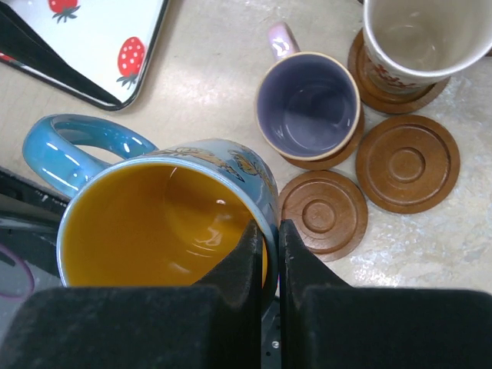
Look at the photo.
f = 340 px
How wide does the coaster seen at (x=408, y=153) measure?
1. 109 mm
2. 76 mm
1
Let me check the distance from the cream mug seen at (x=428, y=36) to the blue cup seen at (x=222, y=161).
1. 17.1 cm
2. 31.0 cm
2
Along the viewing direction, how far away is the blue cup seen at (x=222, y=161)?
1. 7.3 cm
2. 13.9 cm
2
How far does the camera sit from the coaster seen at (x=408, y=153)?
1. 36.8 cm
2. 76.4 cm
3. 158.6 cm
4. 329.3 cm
1
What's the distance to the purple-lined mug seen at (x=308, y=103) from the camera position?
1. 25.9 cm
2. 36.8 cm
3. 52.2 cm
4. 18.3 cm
2
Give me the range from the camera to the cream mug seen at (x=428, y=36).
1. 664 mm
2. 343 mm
2
